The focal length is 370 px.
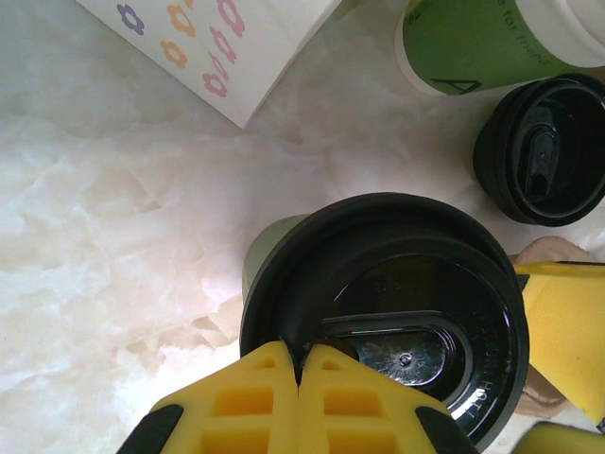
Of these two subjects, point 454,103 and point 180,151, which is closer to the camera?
point 180,151

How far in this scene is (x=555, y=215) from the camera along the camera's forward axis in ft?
0.748

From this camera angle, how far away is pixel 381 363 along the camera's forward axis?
0.105m

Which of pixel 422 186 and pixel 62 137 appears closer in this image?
pixel 62 137

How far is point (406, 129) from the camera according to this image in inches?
9.07

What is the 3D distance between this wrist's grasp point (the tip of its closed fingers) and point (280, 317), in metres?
0.013

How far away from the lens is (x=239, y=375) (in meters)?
0.075

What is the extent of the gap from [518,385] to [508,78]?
0.452ft

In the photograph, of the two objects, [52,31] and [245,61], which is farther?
[52,31]

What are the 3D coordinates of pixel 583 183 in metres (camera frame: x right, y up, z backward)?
(0.184, 0.029, -0.235)

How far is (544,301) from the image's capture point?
13.6 cm

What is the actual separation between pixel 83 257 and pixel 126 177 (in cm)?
4.6

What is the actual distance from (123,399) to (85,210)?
0.103 meters

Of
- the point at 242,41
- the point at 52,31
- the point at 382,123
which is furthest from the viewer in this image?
the point at 382,123

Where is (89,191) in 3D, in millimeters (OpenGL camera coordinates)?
(-104, 19, -186)

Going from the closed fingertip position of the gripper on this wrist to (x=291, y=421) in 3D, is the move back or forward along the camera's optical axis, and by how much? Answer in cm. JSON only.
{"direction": "back", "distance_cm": 3.4}

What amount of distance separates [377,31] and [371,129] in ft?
0.188

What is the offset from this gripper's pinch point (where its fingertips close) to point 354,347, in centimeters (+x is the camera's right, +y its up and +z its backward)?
(1.5, 0.2, -0.7)

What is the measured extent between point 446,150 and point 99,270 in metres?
0.217

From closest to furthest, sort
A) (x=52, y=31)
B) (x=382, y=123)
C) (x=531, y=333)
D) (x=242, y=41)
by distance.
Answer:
(x=242, y=41) < (x=531, y=333) < (x=52, y=31) < (x=382, y=123)

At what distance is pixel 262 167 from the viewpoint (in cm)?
20.9

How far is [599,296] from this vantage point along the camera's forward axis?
0.124 meters

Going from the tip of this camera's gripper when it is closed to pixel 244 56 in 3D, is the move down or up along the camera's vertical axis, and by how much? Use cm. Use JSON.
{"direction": "up", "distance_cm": 9.3}

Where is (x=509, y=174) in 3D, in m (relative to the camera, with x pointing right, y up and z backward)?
(0.122, 0.032, -0.212)

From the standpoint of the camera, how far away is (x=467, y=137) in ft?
0.797

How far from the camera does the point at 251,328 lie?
0.332 feet

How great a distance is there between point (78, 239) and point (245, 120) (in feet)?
0.340
